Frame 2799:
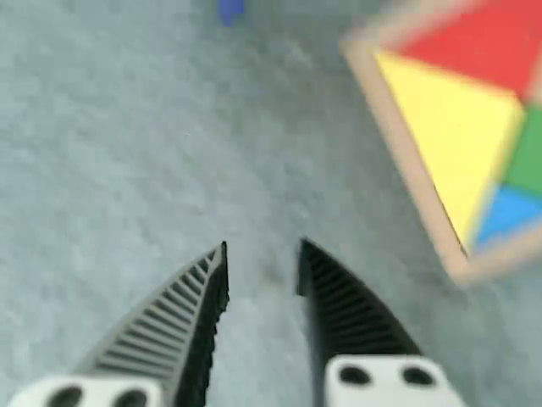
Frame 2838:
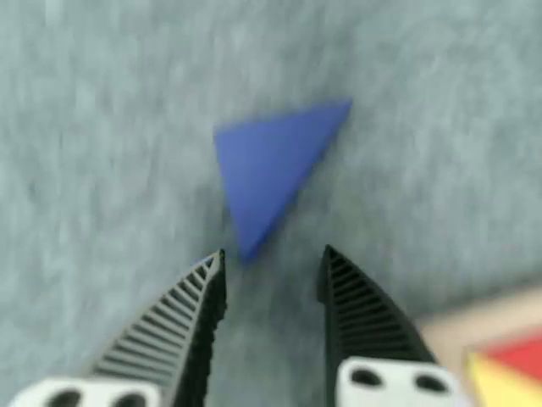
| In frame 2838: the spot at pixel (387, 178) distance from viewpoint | 133 mm |
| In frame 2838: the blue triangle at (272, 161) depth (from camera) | 130 mm |
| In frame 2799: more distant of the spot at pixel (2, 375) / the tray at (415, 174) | The spot at pixel (2, 375) |
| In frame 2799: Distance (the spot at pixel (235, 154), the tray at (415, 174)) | 89 mm |
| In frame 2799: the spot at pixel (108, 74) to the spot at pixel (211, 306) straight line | 143 mm |
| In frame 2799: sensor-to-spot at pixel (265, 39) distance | 183 mm |
